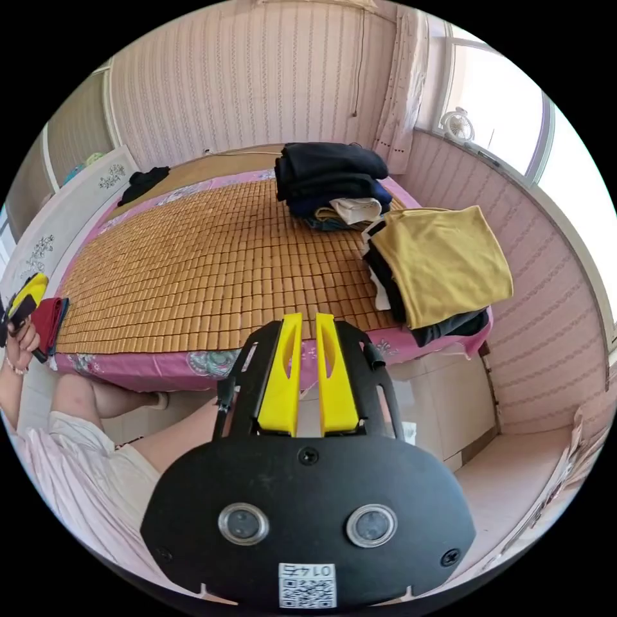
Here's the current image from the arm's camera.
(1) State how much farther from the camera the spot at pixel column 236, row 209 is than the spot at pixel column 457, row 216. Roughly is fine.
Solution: approximately 0.29 meters
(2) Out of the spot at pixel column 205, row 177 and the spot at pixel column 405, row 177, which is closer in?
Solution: the spot at pixel column 205, row 177
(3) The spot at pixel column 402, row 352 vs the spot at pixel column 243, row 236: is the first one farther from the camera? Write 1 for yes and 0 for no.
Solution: 0
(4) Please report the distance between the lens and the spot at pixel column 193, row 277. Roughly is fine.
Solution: approximately 0.38 meters
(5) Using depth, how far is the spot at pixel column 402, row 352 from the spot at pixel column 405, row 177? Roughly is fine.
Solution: approximately 1.71 meters
